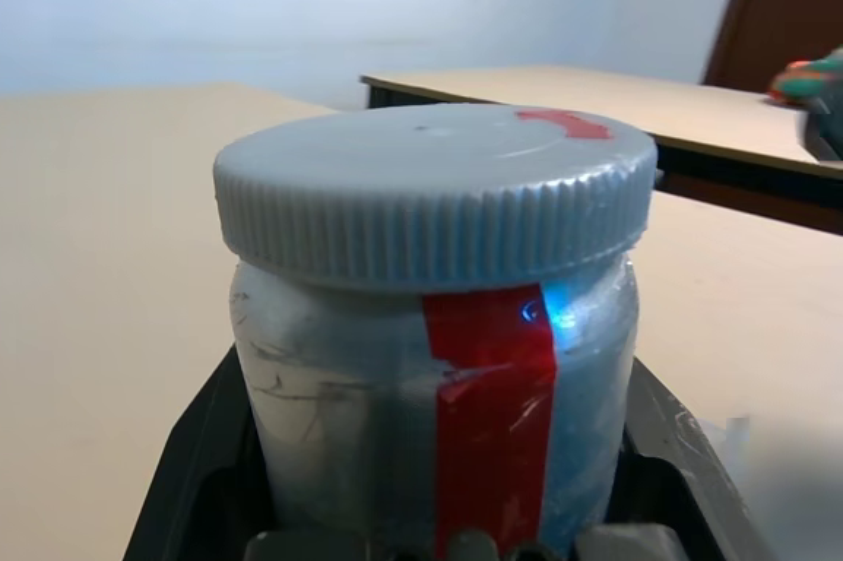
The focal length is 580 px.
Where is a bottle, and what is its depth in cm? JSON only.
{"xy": [436, 300], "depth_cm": 6.4}
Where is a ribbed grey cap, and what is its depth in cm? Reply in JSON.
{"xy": [444, 197], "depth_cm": 5.8}
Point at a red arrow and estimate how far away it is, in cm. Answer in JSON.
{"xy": [577, 126], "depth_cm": 8.0}
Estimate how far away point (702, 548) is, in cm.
6.9
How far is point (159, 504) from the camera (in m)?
0.074
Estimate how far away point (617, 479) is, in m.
0.083
